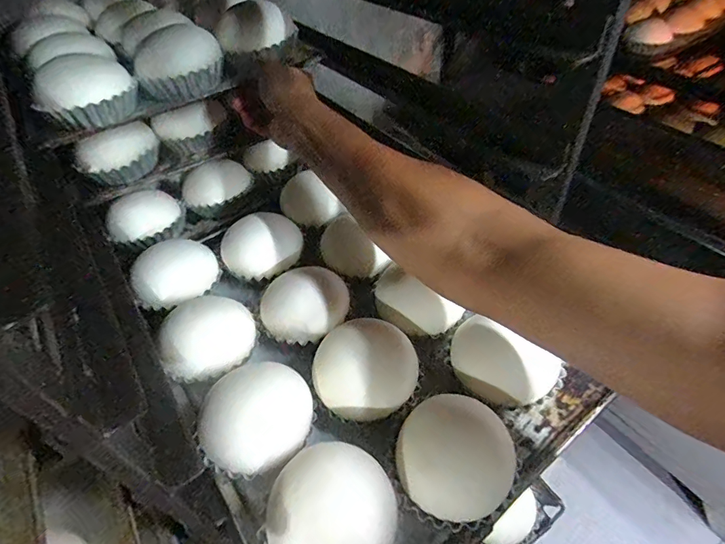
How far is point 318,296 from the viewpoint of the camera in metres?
0.417

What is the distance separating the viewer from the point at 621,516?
1.139 m

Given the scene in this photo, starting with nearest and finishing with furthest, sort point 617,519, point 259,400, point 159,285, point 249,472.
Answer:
point 249,472, point 259,400, point 159,285, point 617,519

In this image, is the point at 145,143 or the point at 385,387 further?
the point at 145,143

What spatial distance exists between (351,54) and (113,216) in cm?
34.0

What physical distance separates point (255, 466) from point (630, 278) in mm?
290

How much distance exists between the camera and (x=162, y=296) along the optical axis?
445 mm

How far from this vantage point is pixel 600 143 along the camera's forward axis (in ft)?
3.311

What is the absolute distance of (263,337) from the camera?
0.431 m

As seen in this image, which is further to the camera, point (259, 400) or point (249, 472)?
point (259, 400)

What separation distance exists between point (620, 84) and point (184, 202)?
1020 mm

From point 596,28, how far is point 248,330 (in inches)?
14.51

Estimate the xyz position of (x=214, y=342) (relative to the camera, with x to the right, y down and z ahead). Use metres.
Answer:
(-0.138, 0.066, 0.398)

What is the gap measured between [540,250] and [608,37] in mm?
141

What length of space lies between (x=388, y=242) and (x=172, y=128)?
343 mm

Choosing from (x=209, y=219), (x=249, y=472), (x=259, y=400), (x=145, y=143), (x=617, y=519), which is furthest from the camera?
(x=617, y=519)

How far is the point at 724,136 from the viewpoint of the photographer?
890 millimetres

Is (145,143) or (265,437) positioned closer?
(265,437)

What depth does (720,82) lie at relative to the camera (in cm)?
79.0

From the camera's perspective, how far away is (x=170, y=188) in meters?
0.603

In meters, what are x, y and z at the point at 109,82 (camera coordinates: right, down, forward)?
(-0.258, -0.193, 0.433)

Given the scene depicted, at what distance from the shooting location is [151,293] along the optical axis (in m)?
0.444

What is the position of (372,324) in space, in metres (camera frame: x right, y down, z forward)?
(0.009, 0.047, 0.385)
